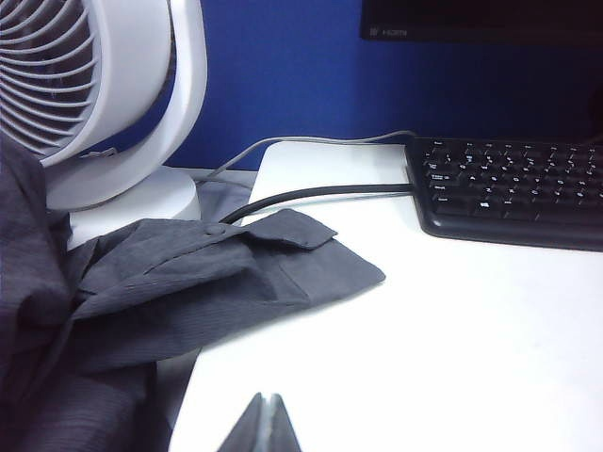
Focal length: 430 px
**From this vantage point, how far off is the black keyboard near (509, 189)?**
13.4 inches

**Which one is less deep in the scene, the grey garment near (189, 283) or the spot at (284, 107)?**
The grey garment near (189, 283)

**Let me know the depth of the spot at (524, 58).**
18.3 inches

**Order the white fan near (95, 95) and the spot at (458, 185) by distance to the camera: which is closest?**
The white fan near (95, 95)

